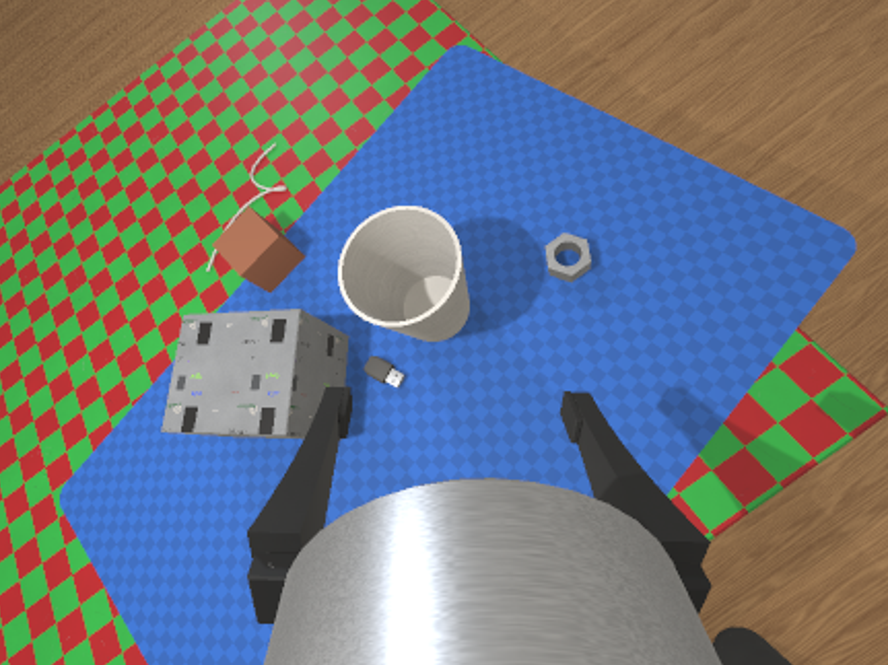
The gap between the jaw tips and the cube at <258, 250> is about 314 mm.
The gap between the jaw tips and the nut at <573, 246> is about 264 mm.
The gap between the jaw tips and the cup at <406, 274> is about 252 mm.
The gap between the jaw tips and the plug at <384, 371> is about 244 mm.
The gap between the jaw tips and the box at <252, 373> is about 225 mm.
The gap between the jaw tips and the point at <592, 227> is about 287 mm.
